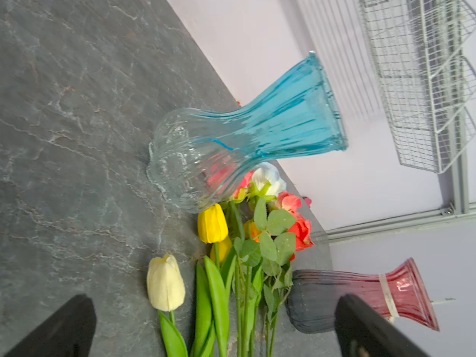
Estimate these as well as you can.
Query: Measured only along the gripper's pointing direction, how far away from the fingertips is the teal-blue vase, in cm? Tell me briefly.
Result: 16.3 cm from the fingertips.
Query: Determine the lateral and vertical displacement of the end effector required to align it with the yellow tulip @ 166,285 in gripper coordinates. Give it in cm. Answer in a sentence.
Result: Move 3.9 cm to the left and 10.4 cm down.
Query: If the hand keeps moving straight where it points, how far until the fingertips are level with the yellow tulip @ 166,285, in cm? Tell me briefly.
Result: Around 9.3 cm to go.
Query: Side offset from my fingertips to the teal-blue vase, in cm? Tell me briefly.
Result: 0.4 cm to the left, approximately.
